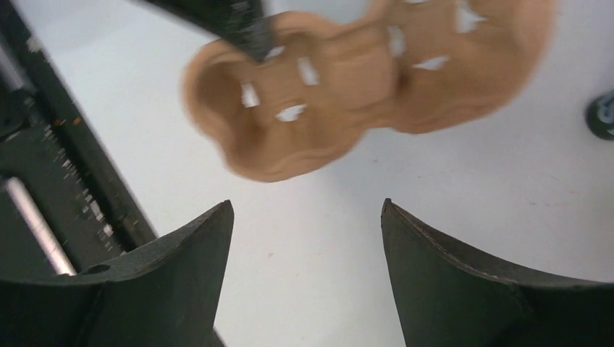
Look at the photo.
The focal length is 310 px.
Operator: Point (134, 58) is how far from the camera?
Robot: 348 millimetres
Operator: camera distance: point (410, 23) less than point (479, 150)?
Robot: yes
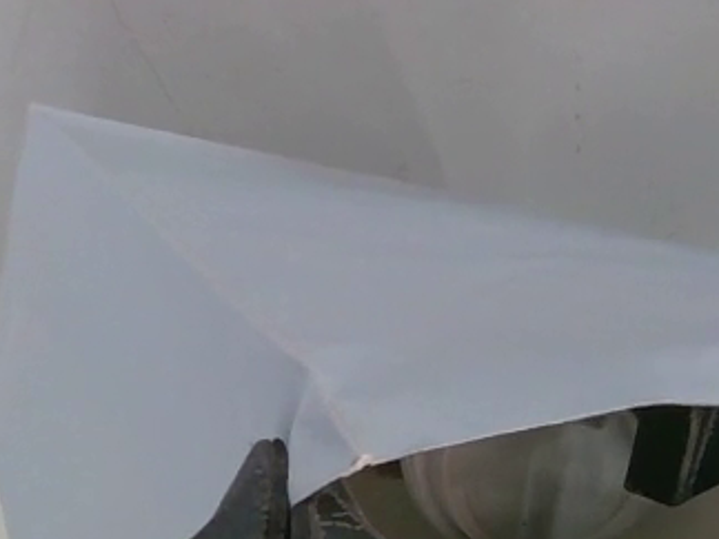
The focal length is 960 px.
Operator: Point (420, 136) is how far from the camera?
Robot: 476 millimetres
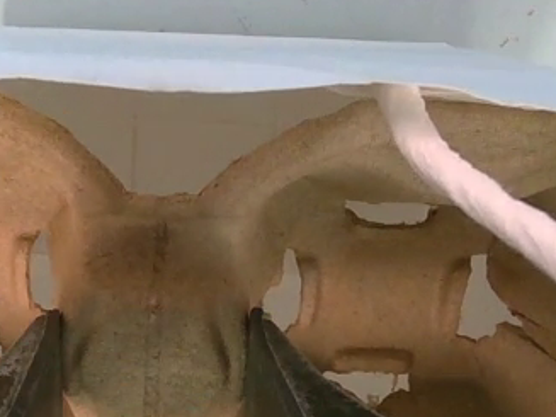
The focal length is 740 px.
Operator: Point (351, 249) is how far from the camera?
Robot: 157 millimetres
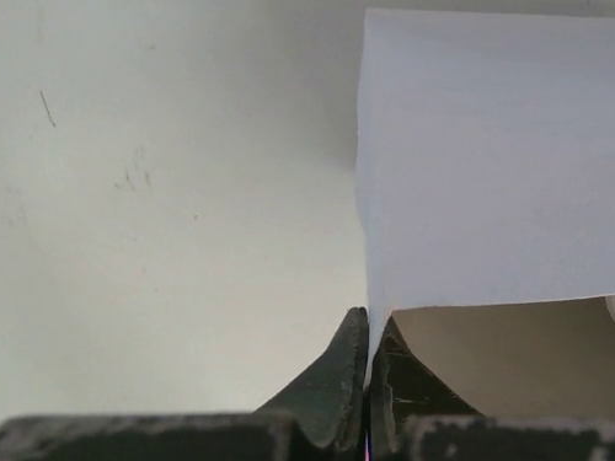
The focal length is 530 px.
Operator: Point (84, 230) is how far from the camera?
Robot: 395 millimetres
